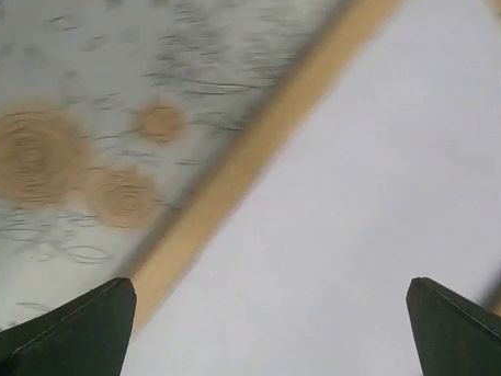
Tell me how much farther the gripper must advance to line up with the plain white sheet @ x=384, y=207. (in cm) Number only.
11
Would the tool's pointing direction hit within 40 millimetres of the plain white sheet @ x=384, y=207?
nope
